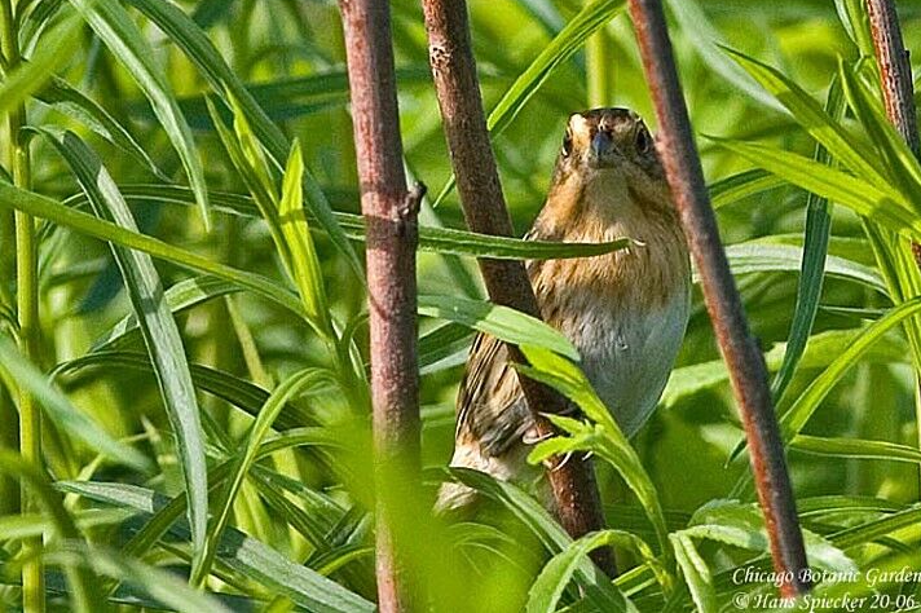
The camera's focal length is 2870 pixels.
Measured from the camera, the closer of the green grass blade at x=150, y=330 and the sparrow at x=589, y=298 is the green grass blade.
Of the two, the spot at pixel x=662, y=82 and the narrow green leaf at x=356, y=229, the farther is the narrow green leaf at x=356, y=229.
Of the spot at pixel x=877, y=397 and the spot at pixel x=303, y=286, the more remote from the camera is the spot at pixel x=877, y=397.
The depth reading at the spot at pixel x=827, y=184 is 21 inches.
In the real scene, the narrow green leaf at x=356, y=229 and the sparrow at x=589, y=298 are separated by 8 inches, point to point.
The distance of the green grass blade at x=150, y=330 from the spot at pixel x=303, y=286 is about 1 inch.
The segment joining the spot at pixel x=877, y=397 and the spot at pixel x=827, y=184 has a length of 10 inches.
